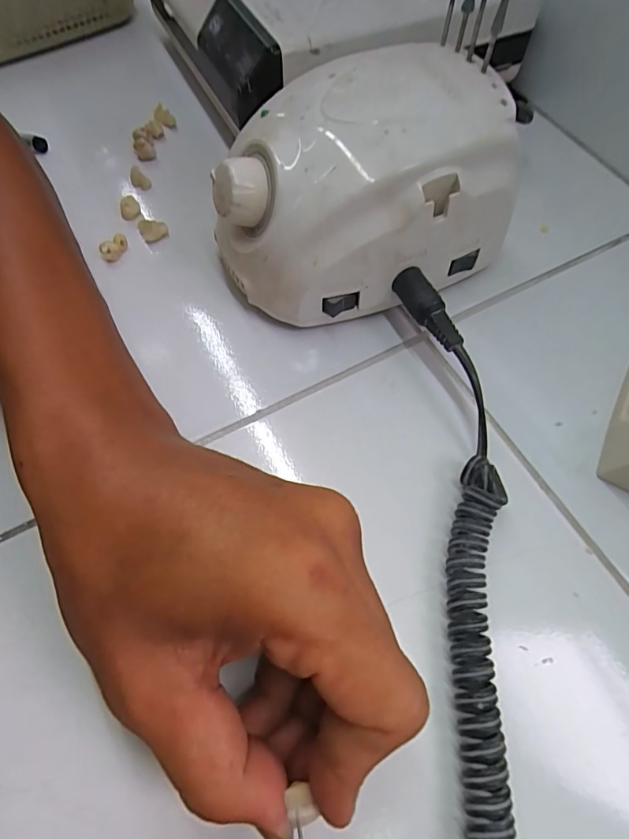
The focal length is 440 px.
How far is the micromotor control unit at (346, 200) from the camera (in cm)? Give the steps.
Endpoints: (211, 180), (518, 180)
True span ~ 15.5 cm
Span in pixels = 518 - 211 = 307 px
Depth = focal length * true span / span in pixels = 440 * 15.5 / 307 = 22.2 cm
